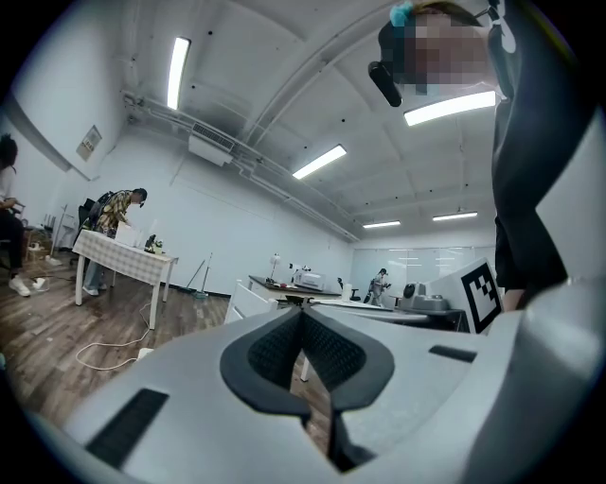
Depth of point (x=321, y=151) from the viewer (feet)? 10.0 feet, roughly.
Depth of point (x=403, y=178) from the viewer (feet)? 10.4 feet, roughly.
Depth of point (x=387, y=236) from the viewer (feet)? 16.6 feet, roughly.
Depth of point (x=357, y=135) from the viewer (feet)? 8.0 feet, roughly.
